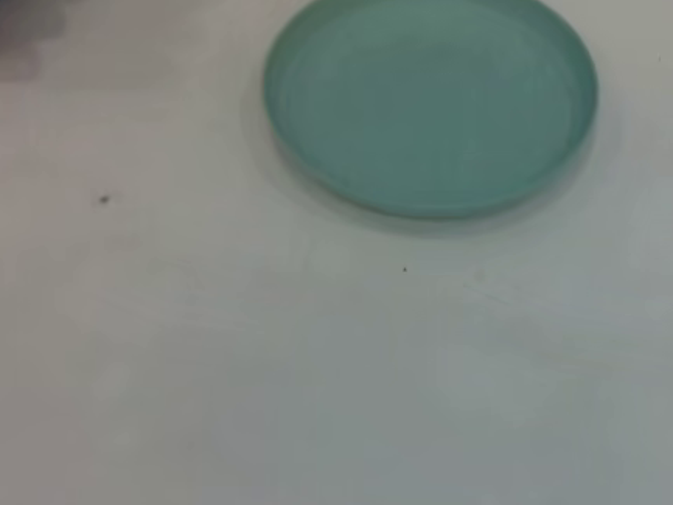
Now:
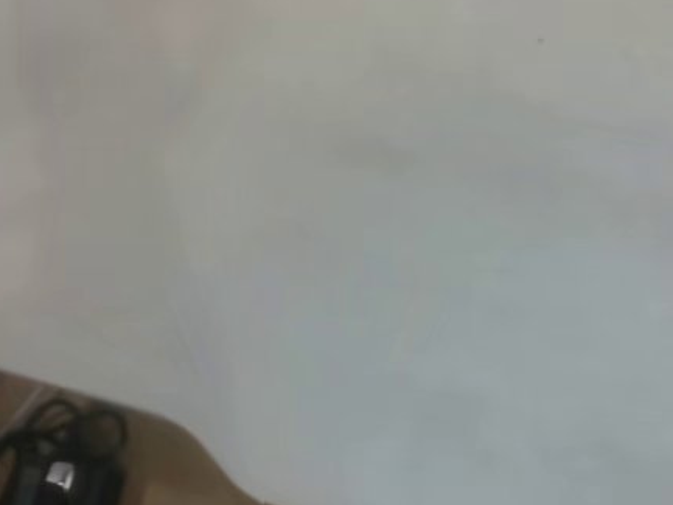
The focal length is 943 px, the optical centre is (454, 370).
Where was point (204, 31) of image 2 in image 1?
[98, 274]
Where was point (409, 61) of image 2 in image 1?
[291, 289]
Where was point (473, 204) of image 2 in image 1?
[355, 405]
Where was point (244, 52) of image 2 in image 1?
[136, 288]
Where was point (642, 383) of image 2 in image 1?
out of view
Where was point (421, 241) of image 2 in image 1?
[307, 441]
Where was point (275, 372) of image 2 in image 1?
out of view
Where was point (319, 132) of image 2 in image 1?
[207, 352]
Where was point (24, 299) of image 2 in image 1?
out of view
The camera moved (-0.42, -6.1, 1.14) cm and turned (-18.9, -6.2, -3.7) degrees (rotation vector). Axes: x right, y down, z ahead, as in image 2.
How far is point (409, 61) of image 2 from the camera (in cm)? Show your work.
Match in image 1: (291, 289)
Lens distortion: small
With the camera's turn undone = (291, 289) rotated by (18.9, 6.2, 3.7) degrees = (402, -51)
Disparity in y = -51 - 61 = -112 px
Pixels from centre = -51 - 370 = -421 px
Depth = (focal length × move down - pixels from centre × move ahead) / disparity = (943 × (-6.1) - (-421) × 1.14) / (-112) = (-5752.3 - (-479.94)) / (-112) = -5272.36 / (-112) = 47.1 cm
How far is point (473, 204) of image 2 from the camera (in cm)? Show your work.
Match in image 1: (355, 405)
Lens distortion: small
With the camera's turn undone = (355, 405) rotated by (18.9, 6.2, 3.7) degrees = (464, 83)
Disparity in y = 83 - 204 = -121 px
Pixels from centre = 83 - 370 = -287 px
Depth = (focal length × move down - pixels from centre × move ahead) / disparity = (943 × (-6.1) - (-287) × 1.14) / (-121) = (-5752.3 - (-327.18)) / (-121) = -5425.12 / (-121) = 44.8 cm
